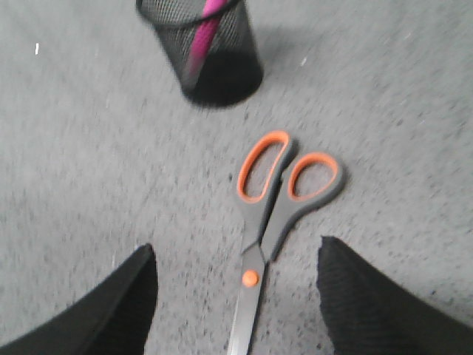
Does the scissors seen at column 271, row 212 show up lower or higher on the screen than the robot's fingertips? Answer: In the picture, the scissors seen at column 271, row 212 appears higher than the robot's fingertips.
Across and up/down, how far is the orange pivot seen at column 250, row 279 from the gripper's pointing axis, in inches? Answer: Go 0.3in to the right and 3.0in down.
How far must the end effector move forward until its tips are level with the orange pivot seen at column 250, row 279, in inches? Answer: Roughly 3.7in.
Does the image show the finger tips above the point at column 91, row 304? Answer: Yes.
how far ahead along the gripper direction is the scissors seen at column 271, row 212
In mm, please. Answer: Still 131mm.
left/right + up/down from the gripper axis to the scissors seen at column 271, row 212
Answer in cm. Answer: The gripper should go 2.4cm to the right and 4.8cm down.
